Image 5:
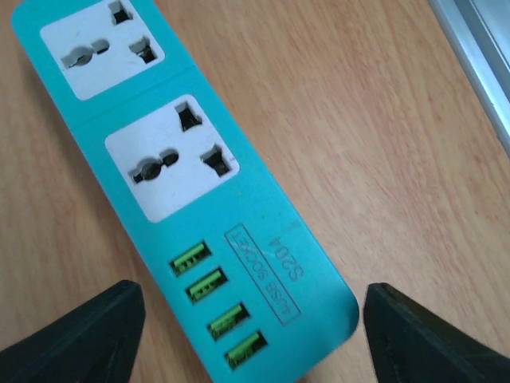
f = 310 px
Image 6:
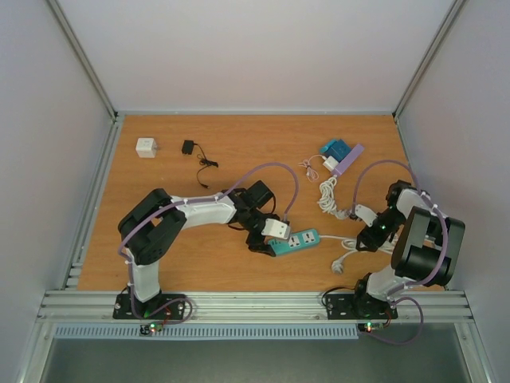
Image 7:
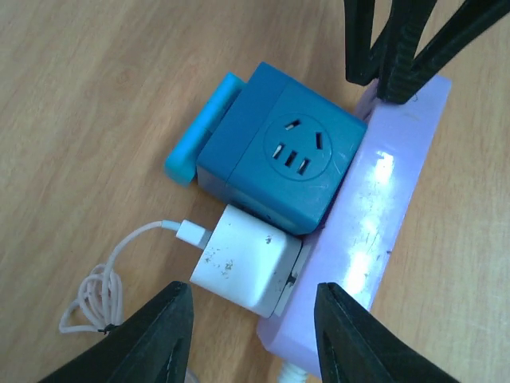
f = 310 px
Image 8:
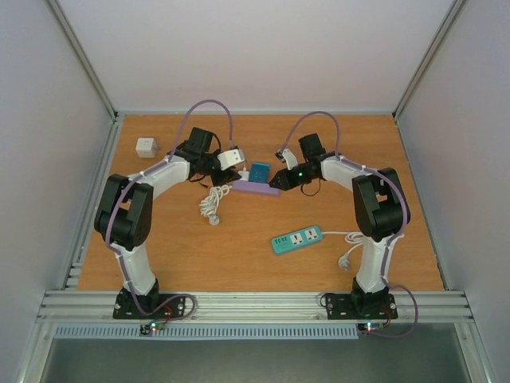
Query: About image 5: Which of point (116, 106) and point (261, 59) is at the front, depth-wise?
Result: Point (116, 106).
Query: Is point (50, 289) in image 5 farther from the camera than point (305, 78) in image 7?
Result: No.
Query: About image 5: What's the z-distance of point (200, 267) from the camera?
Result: Around 94 mm.
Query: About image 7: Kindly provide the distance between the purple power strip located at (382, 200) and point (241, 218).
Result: Around 64 mm.
